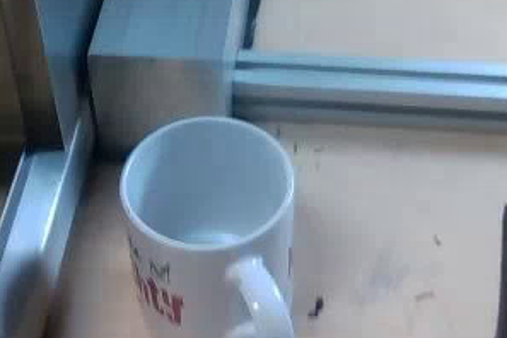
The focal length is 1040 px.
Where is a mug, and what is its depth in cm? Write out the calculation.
Pixel: (207, 185)
Opposite edges: (131, 264), (290, 261)
Span in pixels = sqrt((290 - 131)^2 + (264 - 261)^2) = 159 px
True span ≈ 7.5 cm
Distance = focal length * true span / span in pixels = 1040 * 7.5 / 159 = 49.1 cm
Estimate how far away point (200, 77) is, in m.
0.57
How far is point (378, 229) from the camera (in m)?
0.57
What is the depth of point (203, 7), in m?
0.59
